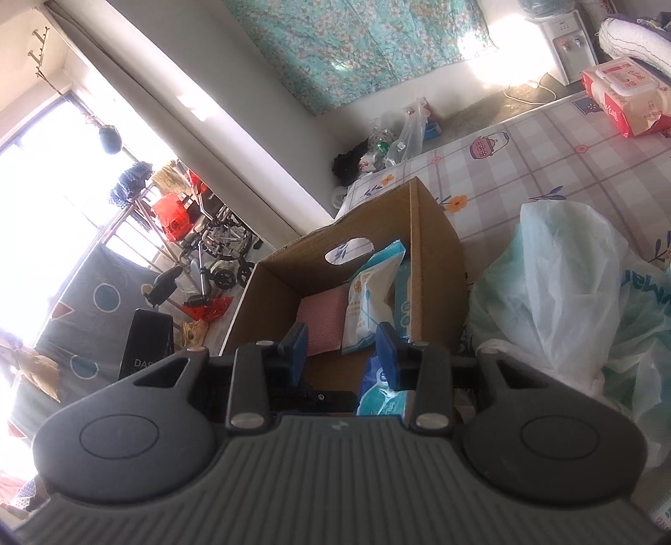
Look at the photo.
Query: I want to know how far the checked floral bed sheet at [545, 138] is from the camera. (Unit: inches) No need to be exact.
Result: 16 in
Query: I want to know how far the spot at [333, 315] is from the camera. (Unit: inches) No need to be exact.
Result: 17 in
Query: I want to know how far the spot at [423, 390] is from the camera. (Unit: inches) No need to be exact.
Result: 3 in
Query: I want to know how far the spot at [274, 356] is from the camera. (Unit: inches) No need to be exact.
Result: 4 in
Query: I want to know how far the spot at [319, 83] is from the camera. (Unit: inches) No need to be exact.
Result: 66 in
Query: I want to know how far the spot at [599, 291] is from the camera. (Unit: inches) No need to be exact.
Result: 6 in
